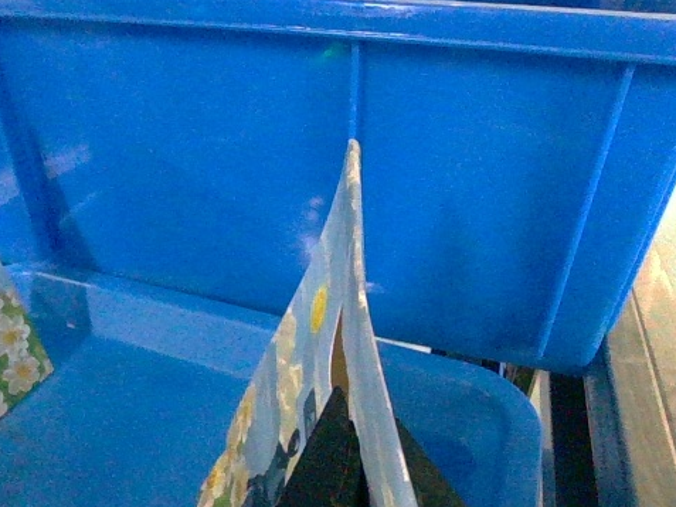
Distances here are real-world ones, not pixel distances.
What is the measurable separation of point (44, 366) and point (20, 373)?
0.049 feet

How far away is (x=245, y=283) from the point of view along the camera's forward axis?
1.017 feet

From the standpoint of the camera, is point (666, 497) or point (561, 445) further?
point (561, 445)

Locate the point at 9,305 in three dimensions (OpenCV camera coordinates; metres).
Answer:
(-0.165, 0.026, 0.274)

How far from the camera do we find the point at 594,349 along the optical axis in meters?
0.285

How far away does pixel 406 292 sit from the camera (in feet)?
0.933

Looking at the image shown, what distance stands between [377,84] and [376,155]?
0.030 m

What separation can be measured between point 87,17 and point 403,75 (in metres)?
0.141

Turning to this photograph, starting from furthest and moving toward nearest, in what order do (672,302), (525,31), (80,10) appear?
1. (672,302)
2. (80,10)
3. (525,31)

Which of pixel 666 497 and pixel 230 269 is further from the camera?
pixel 230 269

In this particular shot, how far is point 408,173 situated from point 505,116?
0.045 metres

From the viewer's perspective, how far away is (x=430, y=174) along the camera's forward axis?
0.820ft

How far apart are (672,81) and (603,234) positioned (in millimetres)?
64

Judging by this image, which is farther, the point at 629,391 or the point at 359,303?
the point at 629,391

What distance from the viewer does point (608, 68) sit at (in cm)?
21.2

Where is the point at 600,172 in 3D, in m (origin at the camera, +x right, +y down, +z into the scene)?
(0.103, -0.032, 0.231)

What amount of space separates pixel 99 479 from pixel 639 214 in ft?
0.845

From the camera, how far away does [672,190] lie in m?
0.232

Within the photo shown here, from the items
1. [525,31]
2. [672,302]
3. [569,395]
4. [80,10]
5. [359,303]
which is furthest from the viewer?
[672,302]

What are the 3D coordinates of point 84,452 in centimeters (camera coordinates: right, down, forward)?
(-11.9, 9.4, 25.7)

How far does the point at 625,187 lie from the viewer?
9.20 inches

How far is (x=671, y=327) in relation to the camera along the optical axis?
0.342 metres

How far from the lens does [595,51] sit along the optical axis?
0.207 m
